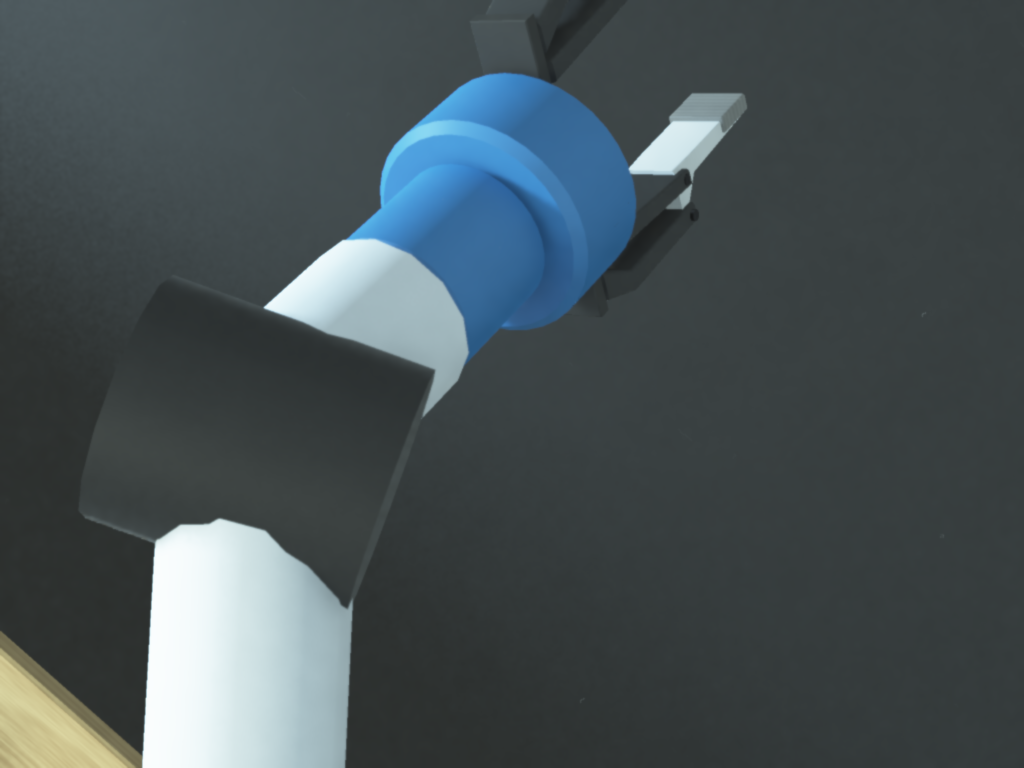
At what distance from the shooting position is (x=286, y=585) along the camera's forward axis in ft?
1.92

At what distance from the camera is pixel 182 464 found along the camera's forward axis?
0.58 meters

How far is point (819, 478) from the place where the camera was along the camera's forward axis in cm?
161.7

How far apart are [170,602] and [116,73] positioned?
3.558 feet

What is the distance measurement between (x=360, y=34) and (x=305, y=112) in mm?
72

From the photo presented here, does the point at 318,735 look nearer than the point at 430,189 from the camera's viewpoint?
Yes

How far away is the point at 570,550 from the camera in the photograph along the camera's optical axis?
1.62 m

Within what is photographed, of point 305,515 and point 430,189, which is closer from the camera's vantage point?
point 305,515

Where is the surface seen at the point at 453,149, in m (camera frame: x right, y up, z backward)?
(-0.019, 0.075, -0.687)

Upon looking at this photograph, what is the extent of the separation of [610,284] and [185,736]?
24.8 centimetres

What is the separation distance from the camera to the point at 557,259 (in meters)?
0.69

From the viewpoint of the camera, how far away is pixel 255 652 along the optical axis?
0.58m

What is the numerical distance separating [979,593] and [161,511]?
1.13m

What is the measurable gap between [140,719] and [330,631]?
1.06 metres

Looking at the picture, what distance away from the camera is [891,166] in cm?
161.5

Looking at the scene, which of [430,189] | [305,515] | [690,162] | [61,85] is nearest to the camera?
[305,515]

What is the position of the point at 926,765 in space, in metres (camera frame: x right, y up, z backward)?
(0.314, -0.289, -1.618)

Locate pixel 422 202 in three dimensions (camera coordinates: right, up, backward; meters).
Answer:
(-0.028, 0.057, -0.667)

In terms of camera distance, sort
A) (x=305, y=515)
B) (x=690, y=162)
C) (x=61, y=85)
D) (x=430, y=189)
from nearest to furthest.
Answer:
(x=305, y=515)
(x=430, y=189)
(x=690, y=162)
(x=61, y=85)

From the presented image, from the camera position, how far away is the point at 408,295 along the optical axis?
0.63 metres

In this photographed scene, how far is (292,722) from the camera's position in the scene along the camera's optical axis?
0.58 meters

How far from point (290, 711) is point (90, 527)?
1.06m
